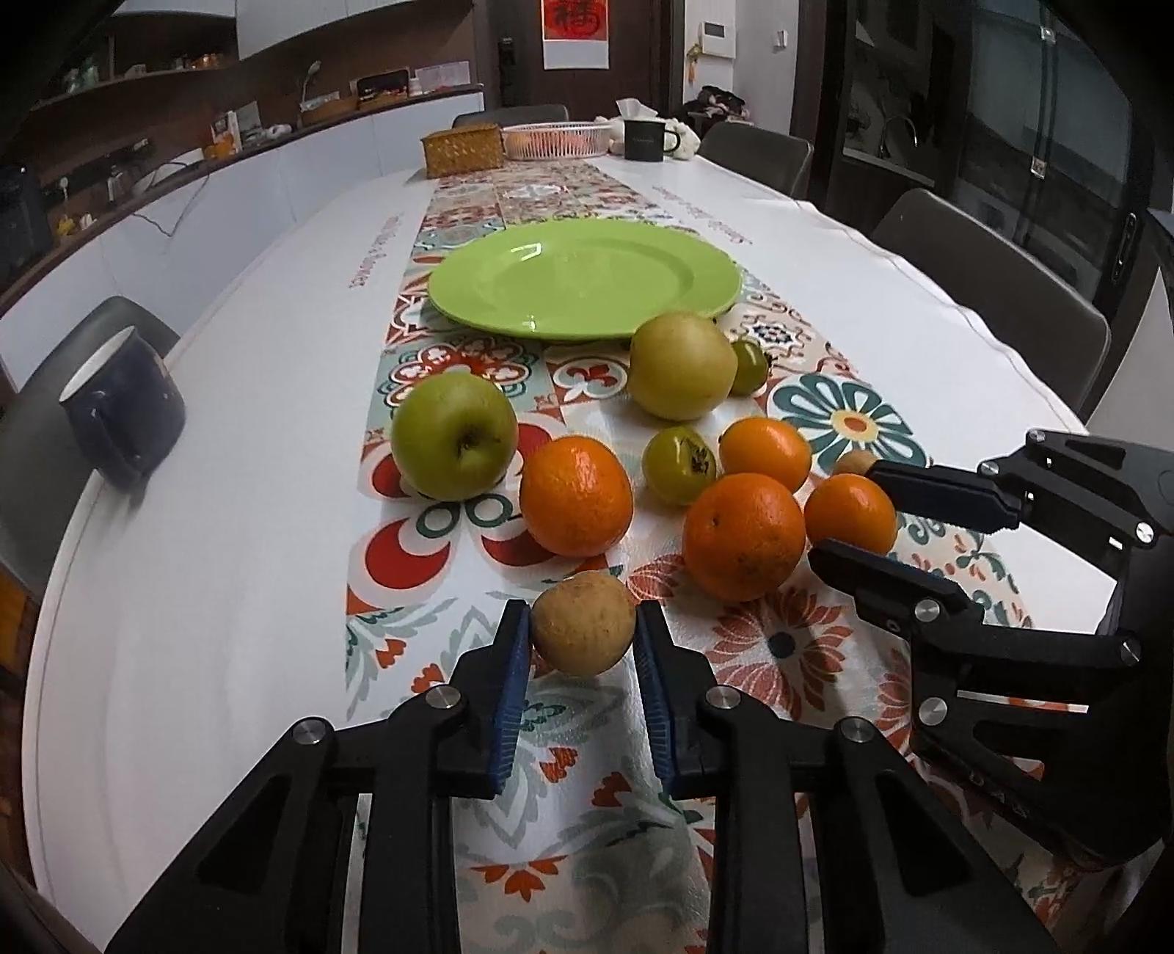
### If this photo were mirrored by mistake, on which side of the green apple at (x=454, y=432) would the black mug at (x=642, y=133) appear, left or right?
left

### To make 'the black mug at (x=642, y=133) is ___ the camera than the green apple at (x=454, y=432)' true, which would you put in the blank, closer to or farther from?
farther from

